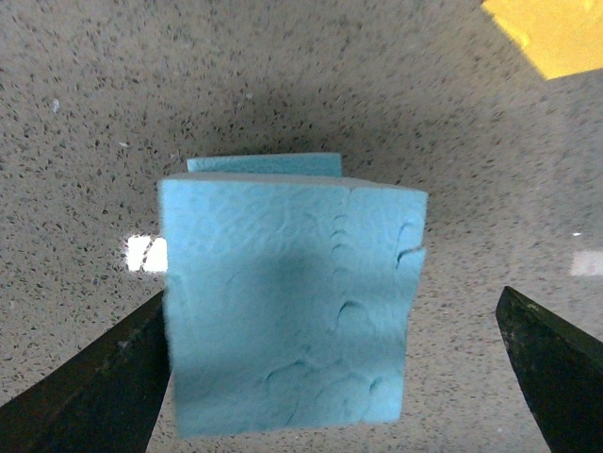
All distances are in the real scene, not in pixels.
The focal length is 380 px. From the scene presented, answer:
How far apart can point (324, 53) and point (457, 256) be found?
5.34 inches

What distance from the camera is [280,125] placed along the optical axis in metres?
0.191

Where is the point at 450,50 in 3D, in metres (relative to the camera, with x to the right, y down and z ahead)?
(0.080, -0.097, 0.200)

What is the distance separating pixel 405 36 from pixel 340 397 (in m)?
0.182

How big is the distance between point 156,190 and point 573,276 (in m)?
0.256

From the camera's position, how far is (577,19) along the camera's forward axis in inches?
6.51

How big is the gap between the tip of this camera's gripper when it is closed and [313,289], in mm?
22

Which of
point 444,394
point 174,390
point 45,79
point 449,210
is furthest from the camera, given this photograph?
point 444,394

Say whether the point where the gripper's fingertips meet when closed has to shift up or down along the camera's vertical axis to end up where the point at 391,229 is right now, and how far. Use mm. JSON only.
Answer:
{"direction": "up", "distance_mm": 19}

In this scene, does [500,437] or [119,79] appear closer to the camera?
[119,79]

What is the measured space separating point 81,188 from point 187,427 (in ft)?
0.471

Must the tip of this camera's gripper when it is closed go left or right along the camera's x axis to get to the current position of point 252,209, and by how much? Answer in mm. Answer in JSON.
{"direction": "left", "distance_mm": 20}

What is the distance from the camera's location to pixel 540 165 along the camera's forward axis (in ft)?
0.721

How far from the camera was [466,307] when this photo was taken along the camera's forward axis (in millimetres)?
229

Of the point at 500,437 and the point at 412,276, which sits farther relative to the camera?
the point at 500,437

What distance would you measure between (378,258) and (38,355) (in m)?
0.195

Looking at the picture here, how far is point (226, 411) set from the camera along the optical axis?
0.083 m

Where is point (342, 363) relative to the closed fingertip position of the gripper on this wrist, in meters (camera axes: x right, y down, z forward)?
(-0.001, 0.012, -0.015)

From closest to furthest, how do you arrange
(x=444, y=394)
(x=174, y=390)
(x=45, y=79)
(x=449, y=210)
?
(x=174, y=390)
(x=45, y=79)
(x=449, y=210)
(x=444, y=394)

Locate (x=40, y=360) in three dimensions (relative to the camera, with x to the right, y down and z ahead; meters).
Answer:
(-0.134, 0.067, 0.192)

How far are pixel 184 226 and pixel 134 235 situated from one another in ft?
0.423

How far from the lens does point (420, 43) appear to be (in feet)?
0.643

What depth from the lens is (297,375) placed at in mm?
84

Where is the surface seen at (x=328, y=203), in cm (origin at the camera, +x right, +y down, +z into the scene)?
(0.6, -0.6, 8.0)

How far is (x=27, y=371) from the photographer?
7.57 inches

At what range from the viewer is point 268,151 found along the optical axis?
7.55 inches

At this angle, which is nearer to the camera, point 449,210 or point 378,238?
point 378,238
